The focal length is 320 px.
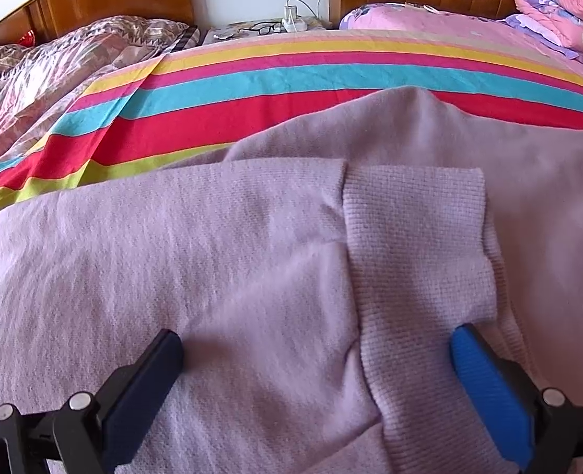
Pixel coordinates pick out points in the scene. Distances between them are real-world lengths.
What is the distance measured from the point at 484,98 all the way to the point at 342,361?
286 mm

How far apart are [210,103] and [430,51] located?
0.274 m

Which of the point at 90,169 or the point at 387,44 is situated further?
the point at 387,44

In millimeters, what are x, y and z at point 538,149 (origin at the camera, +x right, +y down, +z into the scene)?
(180, -66, 179)

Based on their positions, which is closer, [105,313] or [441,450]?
[441,450]

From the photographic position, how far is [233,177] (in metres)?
0.128

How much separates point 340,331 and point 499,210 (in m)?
0.117

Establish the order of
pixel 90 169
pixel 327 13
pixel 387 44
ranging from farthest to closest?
pixel 327 13, pixel 387 44, pixel 90 169

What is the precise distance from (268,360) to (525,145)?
222mm

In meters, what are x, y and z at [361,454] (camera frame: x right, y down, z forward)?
(0.020, 0.066, 0.080)

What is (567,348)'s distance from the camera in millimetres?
97

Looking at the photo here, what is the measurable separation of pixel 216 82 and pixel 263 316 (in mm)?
261

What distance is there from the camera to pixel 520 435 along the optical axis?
0.180ft

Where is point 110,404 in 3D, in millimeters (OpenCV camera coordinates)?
(-47, 42, 64)

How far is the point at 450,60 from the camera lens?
0.310m

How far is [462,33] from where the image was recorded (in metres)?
0.777

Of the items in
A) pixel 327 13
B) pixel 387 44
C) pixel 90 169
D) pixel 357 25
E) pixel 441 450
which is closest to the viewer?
pixel 441 450

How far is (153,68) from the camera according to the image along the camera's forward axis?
338 mm

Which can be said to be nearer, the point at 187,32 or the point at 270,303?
the point at 270,303

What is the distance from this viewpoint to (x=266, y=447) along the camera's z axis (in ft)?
0.284

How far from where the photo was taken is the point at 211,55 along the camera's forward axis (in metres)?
0.340

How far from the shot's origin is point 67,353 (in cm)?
10.1

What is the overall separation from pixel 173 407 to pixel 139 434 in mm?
27
